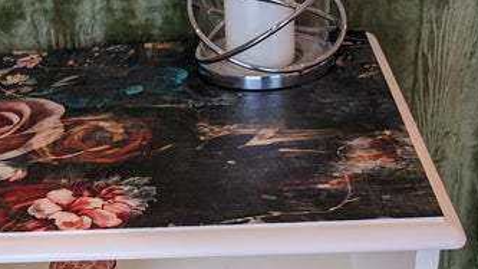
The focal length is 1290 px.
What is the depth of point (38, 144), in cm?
107.8
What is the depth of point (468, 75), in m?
1.286
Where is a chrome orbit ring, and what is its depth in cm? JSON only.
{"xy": [306, 35], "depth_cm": 120.2}
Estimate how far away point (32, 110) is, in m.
1.137
